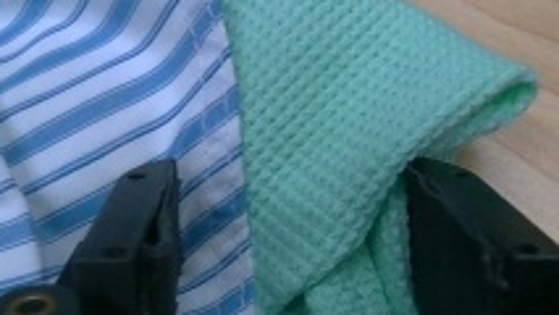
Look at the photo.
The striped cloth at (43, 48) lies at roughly 10.0cm from the camera.
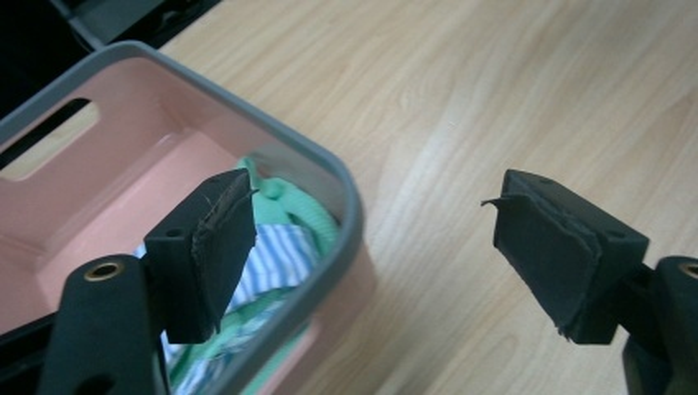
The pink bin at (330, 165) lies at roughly 15.6cm from the camera.
